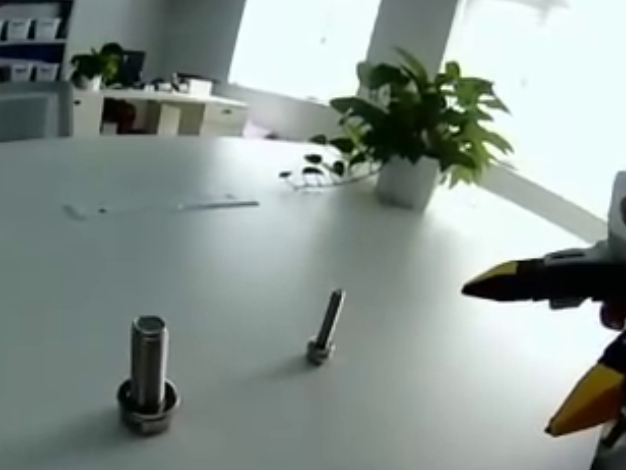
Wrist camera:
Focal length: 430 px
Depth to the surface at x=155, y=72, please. Somewhere near 476.5cm.
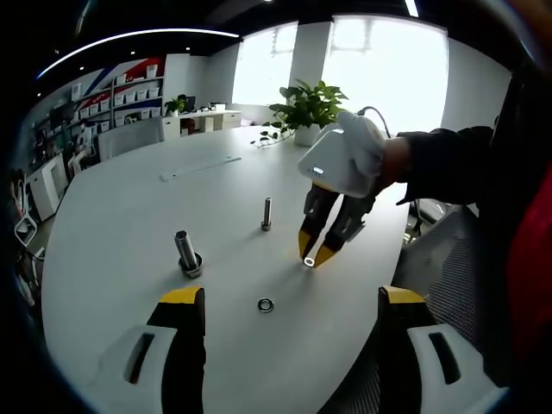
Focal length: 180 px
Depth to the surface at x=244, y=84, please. Somewhere near 326.2cm.
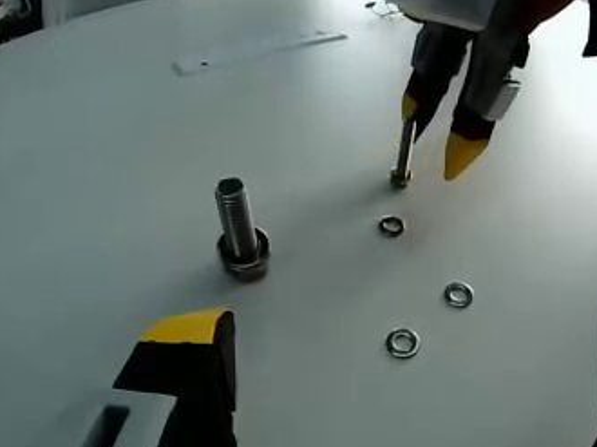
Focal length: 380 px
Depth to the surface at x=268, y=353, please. Somewhere near 21.4cm.
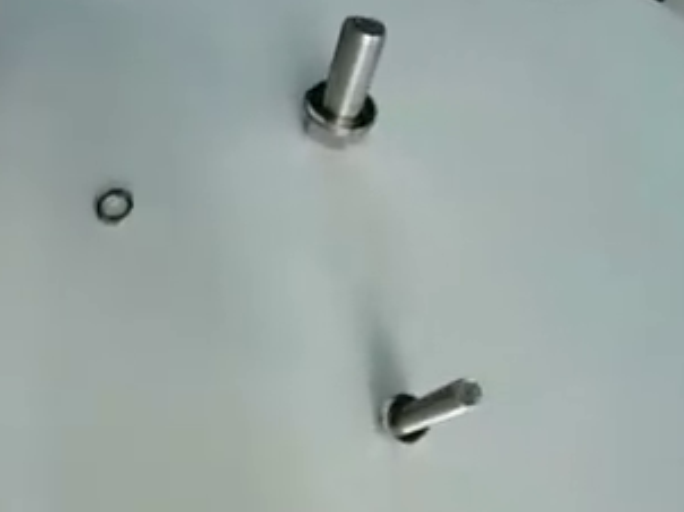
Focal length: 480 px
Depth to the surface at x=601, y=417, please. Somewhere near 20.6cm.
